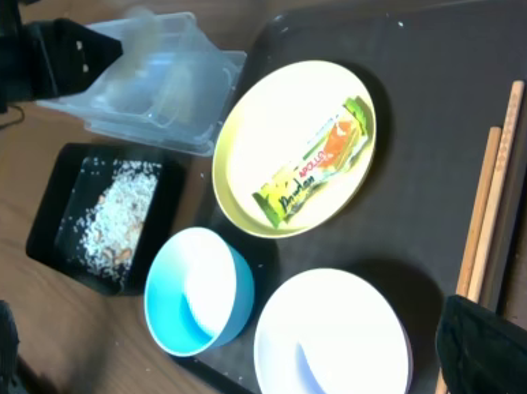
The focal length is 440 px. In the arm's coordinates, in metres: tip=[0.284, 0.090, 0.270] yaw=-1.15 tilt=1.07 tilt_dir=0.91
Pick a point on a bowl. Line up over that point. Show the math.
Bowl: at (200, 292)
Where the gripper would land: (496, 374)
Error right in the picture: about -0.254 m
Error up in the picture: about 0.084 m
Picture right, in the arm's axes = (cos(yaw), sin(yaw)) = (cos(-1.15), sin(-1.15)) = (0.408, -0.913)
Picture up, in the arm's axes = (-sin(yaw), cos(yaw)) = (0.913, 0.408)
Move = error right * picture right + error up * picture up = -0.254 * (0.408, -0.913) + 0.084 * (0.913, 0.408) = (-0.027, 0.266) m
Target = tip + move = (0.284, 0.090) + (-0.027, 0.266) = (0.257, 0.356) m
Length of the move = sqrt((-0.027)^2 + 0.266^2) = 0.267 m
Lined up before the move (within 0.02 m)? 0.267 >= 0.02, so no
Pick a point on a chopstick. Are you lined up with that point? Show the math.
Chopstick: at (497, 156)
Where the gripper would land: (496, 374)
Error right in the picture: about 0.036 m
Error up in the picture: about 0.145 m
Picture right, in the arm's axes = (cos(yaw), sin(yaw)) = (cos(-1.15), sin(-1.15)) = (0.408, -0.913)
Picture up, in the arm's axes = (-sin(yaw), cos(yaw)) = (0.913, 0.408)
Move = error right * picture right + error up * picture up = 0.036 * (0.408, -0.913) + 0.145 * (0.913, 0.408) = (0.147, 0.026) m
Target = tip + move = (0.284, 0.090) + (0.147, 0.026) = (0.431, 0.116) m
Length of the move = sqrt(0.147^2 + 0.026^2) = 0.149 m
Lined up (within 0.02 m)? 0.149 >= 0.02, so no
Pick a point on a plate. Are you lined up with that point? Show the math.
Plate: at (291, 102)
Where the gripper would land: (496, 374)
Error right in the picture: about -0.127 m
Error up in the picture: about 0.264 m
Picture right, in the arm's axes = (cos(yaw), sin(yaw)) = (cos(-1.15), sin(-1.15)) = (0.408, -0.913)
Picture up, in the arm's axes = (-sin(yaw), cos(yaw)) = (0.913, 0.408)
Move = error right * picture right + error up * picture up = -0.127 * (0.408, -0.913) + 0.264 * (0.913, 0.408) = (0.189, 0.224) m
Target = tip + move = (0.284, 0.090) + (0.189, 0.224) = (0.473, 0.314) m
Length of the move = sqrt(0.189^2 + 0.224^2) = 0.293 m
Lined up (within 0.02 m)? 0.293 >= 0.02, so no
